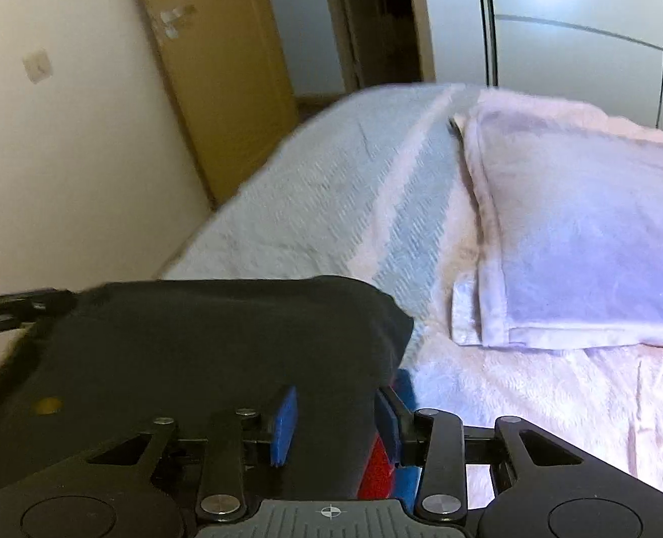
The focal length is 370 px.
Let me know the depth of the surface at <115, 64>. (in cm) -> Approx. 101.1 centimeters
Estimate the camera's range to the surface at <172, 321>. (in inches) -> Approx. 7.6 inches
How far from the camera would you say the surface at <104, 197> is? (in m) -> Approx. 1.108 meters
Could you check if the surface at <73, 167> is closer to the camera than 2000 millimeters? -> Yes
